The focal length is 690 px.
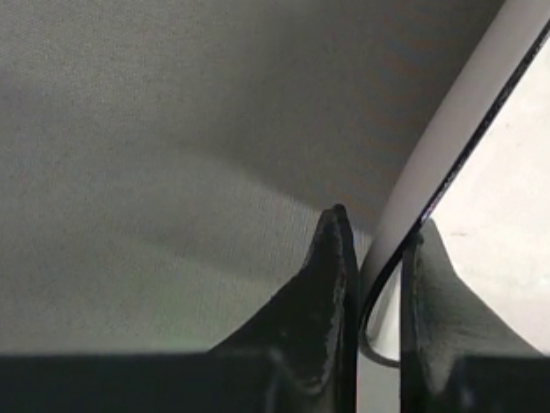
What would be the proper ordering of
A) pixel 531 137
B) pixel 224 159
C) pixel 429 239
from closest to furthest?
pixel 429 239 < pixel 224 159 < pixel 531 137

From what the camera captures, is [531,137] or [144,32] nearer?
[144,32]

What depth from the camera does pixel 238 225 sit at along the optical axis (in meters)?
0.18

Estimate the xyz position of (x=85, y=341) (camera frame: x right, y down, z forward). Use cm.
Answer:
(-4.5, 3.2, 18.0)

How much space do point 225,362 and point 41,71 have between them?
12.1 centimetres

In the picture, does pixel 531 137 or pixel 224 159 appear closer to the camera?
pixel 224 159

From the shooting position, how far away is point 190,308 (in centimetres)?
18.7

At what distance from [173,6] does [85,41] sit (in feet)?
0.06

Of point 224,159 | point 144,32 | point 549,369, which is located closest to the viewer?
point 549,369

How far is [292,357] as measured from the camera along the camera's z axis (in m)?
0.08

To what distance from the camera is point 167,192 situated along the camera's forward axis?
16.8 cm

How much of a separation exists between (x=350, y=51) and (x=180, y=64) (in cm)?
4.1

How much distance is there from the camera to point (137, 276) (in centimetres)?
17.6

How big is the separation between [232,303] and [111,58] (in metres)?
0.07

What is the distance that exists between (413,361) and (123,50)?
99 mm

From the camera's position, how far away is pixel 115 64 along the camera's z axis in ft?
0.49

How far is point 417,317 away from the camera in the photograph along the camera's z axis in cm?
8.9

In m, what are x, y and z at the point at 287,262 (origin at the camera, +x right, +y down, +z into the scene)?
(0.004, 0.015, 0.191)

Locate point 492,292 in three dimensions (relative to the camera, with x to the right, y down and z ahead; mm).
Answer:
(68, 27, 210)

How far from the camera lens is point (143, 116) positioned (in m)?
0.16

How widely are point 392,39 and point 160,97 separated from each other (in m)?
0.06

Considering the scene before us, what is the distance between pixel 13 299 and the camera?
0.549 ft

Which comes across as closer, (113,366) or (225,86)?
(113,366)
